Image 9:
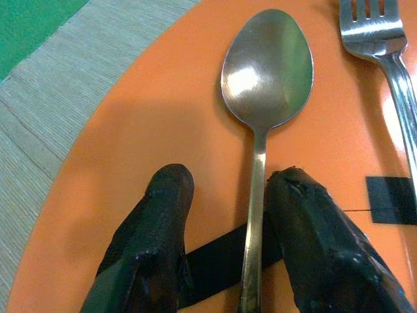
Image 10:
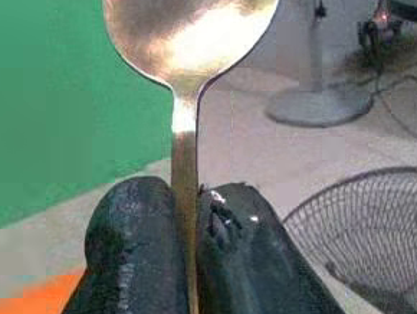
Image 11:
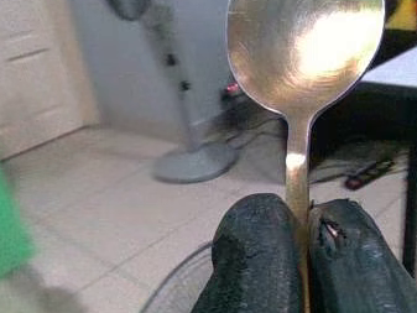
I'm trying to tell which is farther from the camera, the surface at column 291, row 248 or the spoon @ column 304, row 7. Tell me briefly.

I'd go with the spoon @ column 304, row 7.

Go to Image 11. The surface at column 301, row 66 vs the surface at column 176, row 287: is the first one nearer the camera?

yes

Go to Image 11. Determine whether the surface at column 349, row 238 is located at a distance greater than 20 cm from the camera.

no

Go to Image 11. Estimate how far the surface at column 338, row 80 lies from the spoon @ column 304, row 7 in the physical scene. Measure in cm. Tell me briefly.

They're about 2.0 cm apart.

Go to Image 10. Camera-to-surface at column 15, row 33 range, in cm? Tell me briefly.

I'd estimate 36.4 cm.

